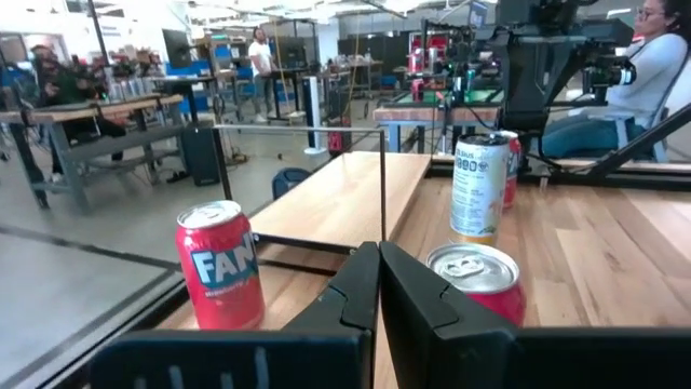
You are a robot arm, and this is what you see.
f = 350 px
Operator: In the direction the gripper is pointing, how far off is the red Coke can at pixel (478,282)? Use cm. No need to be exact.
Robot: 7
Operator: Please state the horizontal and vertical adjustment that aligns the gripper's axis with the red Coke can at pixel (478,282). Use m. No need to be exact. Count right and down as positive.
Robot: +0.06, +0.06
